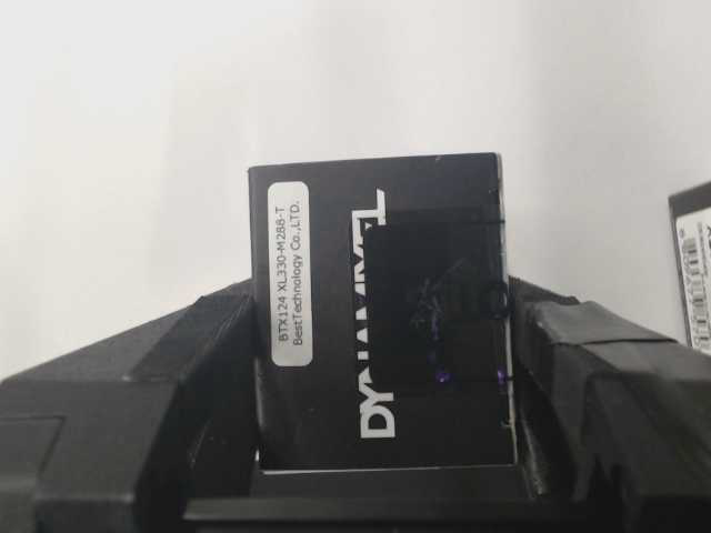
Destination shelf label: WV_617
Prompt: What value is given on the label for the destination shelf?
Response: The value given for the destination shelf is WV_617.

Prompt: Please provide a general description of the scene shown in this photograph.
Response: A black box bearing the word DYNAMIXEL and a white printed label is positioned between two black gripper jaws. The background is a plain, pale surface, and part of another dark item with a barcode label is visible at the right edge.

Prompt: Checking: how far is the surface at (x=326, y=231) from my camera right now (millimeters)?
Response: Estimated at 130 mm.

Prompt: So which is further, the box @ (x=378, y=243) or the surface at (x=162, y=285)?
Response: The surface at (x=162, y=285) is the farther one.

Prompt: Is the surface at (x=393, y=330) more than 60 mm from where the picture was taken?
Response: Yes.

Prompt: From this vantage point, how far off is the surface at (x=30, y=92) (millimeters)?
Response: It's about 183 mm away.

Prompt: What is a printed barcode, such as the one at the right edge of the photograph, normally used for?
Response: A barcode is normally scanned to identify or track an item.

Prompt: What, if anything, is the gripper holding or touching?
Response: The gripper is holding a black box marked DYNAMIXEL.

